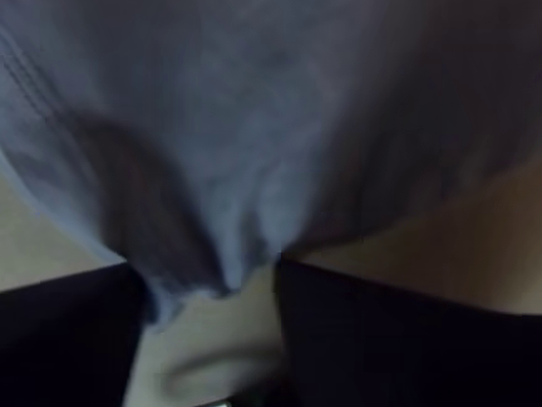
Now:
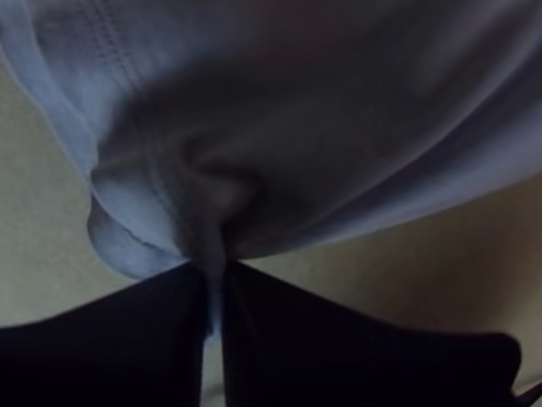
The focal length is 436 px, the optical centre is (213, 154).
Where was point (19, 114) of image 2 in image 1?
out of view
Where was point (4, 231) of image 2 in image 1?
out of view
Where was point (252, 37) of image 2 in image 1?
out of view
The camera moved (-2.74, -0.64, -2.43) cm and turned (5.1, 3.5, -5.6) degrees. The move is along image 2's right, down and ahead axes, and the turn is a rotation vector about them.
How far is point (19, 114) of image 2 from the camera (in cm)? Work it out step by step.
Match in image 1: out of view, so can't triangulate
Estimated depth: about 10.9 cm
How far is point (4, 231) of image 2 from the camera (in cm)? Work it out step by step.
Match in image 1: out of view, so can't triangulate
Estimated depth: about 12.5 cm
